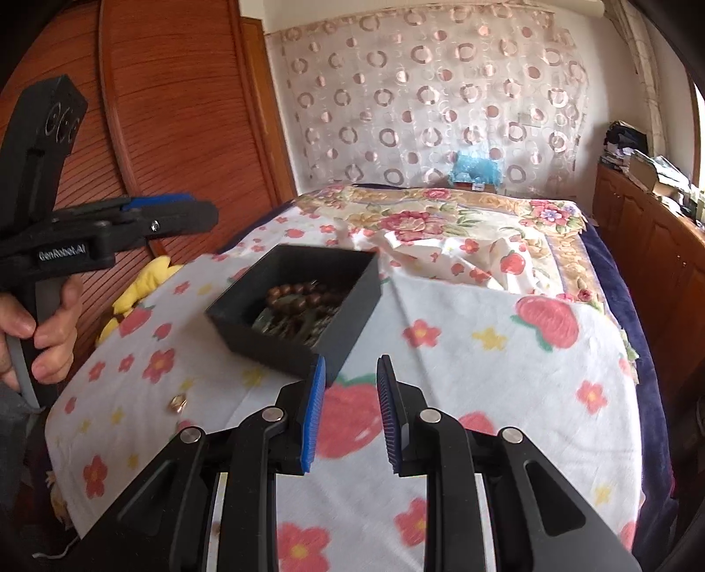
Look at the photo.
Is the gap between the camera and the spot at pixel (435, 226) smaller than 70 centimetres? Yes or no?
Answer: No.
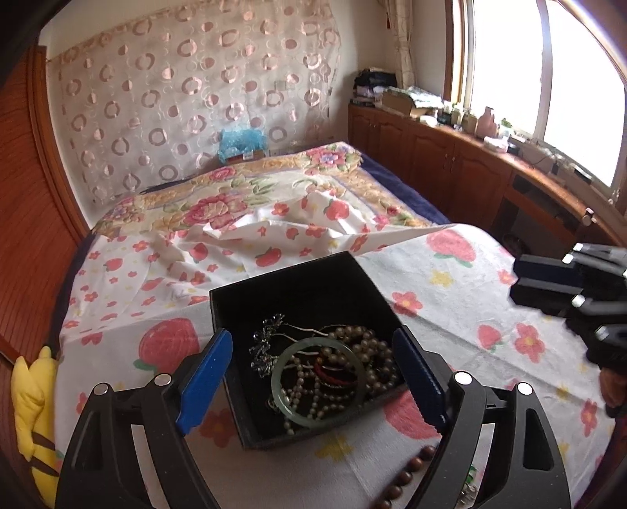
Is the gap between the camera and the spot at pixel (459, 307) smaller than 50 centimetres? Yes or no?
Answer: Yes.
